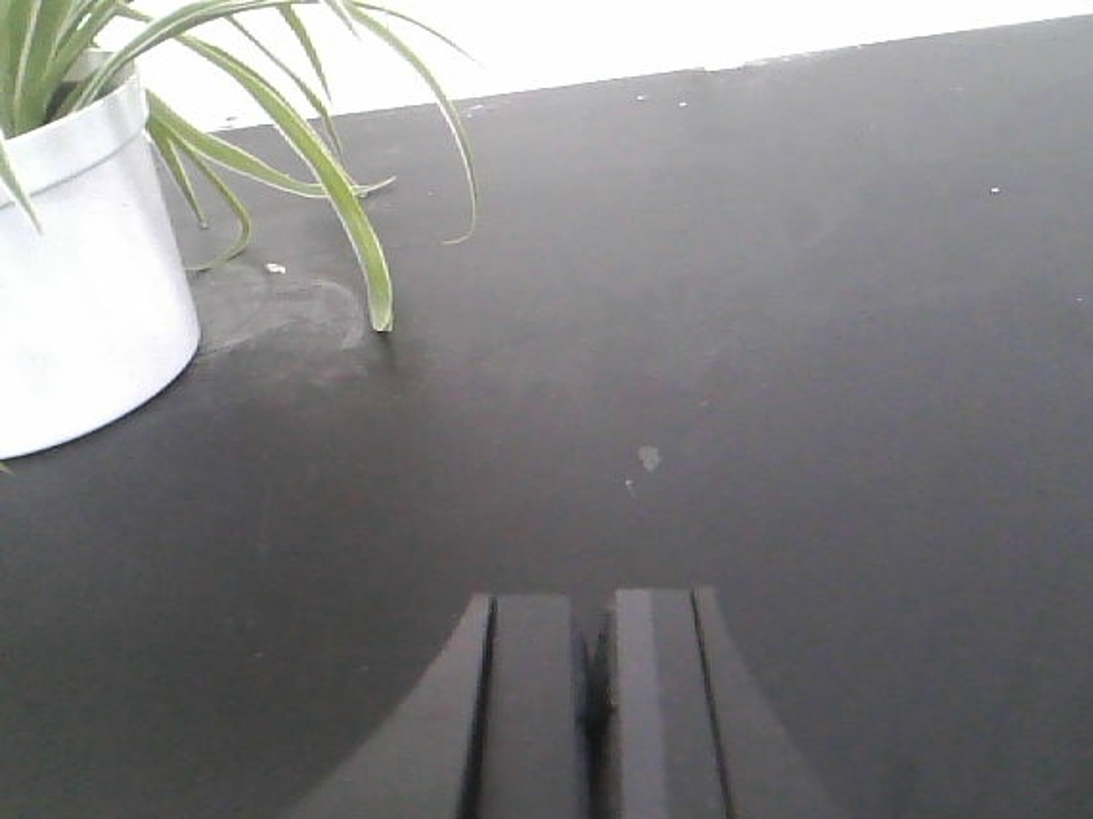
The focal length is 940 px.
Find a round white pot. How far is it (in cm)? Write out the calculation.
Pixel: (100, 330)
Opposite edges: (99, 100), (99, 425)
Apparent size = 425 - 100 = 325 px
Real size ≈ 13.9 cm
Distance = focal length × real size / apparent size = 940 × 13.9 / 325 = 40.2 cm
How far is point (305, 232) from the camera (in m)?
0.57
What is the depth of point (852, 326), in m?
0.41
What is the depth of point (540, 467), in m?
0.36
